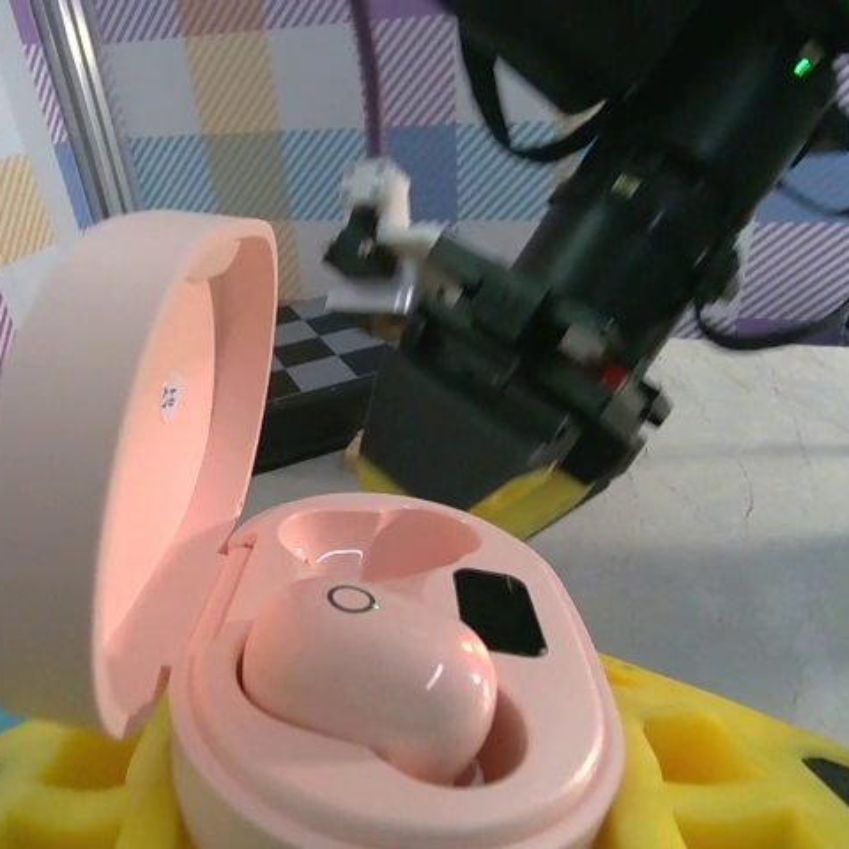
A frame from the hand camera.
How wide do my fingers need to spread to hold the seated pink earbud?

1.3 cm

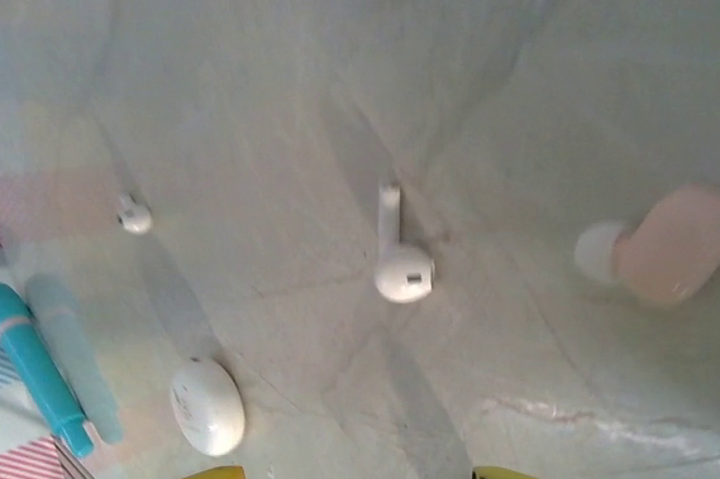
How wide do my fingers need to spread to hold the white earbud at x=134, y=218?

1.5 cm

